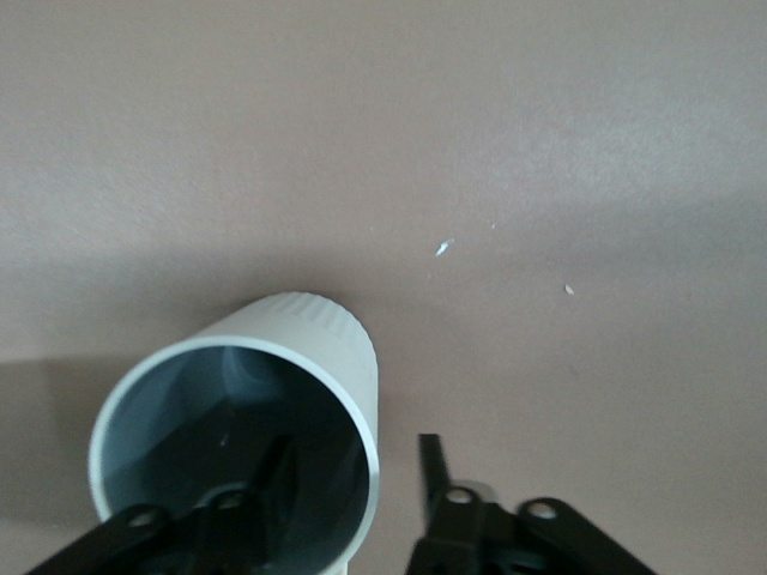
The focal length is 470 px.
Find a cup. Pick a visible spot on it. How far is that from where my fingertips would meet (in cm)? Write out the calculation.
Where the fingertips would meet: pixel (356, 458), depth ~ 16.4 cm
Cup: pixel (180, 412), depth ~ 17.2 cm
Forward = object depth - fingertip depth = 17.2 - 16.4 = 0.8 cm
Right of the fingertips ~ -6.6 cm
Down from the fingertips ~ -1.4 cm
Total distance = sqrt(forward**2 + right**2 + down**2) = sqrt(0.8**2 + (-6.6)**2 + (-1.4)**2) = 6.8 cm
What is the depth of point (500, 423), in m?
0.226
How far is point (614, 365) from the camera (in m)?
0.221
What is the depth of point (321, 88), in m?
0.198
